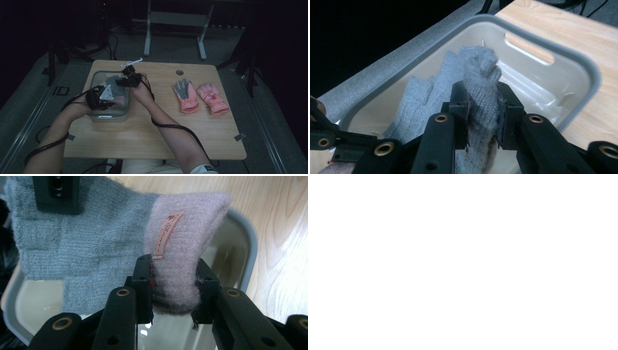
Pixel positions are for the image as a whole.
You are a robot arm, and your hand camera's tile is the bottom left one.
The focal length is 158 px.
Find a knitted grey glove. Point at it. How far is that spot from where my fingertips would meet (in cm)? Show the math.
Where the fingertips would meet: pixel (167, 273), depth ≈ 11.4 cm
Knitted grey glove: pixel (72, 241), depth ≈ 10.9 cm
Ahead = object depth - fingertip depth = 10.9 - 11.4 = -0.5 cm
Right of the fingertips ≈ -6.6 cm
Down from the fingertips ≈ -2.2 cm
Straight-line distance = √(ahead² + right² + down²) = √((-0.5)² + (-6.6)² + (-2.2)²) = 7.0 cm
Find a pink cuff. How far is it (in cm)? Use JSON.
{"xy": [182, 259], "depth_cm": 8.9}
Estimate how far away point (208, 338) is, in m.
0.185
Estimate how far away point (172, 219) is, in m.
0.102
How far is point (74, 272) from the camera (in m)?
0.115
